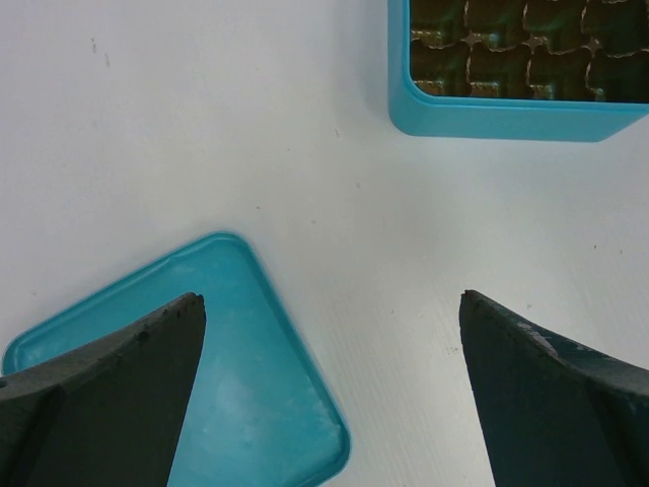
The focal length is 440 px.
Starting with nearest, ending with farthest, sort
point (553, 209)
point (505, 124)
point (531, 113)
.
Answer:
1. point (531, 113)
2. point (505, 124)
3. point (553, 209)

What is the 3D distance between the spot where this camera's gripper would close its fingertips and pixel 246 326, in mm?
177

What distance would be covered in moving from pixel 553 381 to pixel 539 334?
0.02 meters

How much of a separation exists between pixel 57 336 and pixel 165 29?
0.24 meters

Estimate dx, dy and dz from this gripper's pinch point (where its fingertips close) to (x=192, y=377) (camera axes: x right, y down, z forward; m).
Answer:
(-0.043, 0.022, -0.014)

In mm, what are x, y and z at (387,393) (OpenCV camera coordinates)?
(45, 106, 308)

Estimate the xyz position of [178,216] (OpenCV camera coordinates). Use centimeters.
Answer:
(-10.6, -2.0, 32.3)

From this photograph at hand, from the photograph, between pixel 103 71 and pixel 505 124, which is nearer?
pixel 505 124

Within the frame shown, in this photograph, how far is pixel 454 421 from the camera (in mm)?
306

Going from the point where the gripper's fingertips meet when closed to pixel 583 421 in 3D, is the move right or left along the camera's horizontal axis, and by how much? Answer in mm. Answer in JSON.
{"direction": "right", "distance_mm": 42}

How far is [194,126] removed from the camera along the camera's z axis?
0.33 metres

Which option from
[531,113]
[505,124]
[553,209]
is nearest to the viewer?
[531,113]

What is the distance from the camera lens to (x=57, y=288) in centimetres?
31.5

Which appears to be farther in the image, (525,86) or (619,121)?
(525,86)

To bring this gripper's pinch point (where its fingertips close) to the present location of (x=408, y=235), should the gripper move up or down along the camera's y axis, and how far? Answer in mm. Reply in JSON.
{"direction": "up", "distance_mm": 25}

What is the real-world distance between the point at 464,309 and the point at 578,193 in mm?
250

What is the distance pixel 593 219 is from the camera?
328 mm

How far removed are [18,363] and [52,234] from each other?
9.2cm

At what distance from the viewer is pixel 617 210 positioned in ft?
1.08

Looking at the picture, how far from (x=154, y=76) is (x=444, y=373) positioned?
12.22 inches

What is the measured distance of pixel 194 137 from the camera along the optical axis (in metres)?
0.33

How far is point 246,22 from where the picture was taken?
34.5 centimetres

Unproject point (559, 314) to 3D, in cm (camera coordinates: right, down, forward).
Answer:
(17.4, 5.2, 31.8)

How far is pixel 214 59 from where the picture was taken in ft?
1.12

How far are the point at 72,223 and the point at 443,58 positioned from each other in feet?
0.97

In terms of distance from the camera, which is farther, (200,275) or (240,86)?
(240,86)

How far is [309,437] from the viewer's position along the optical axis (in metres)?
0.30
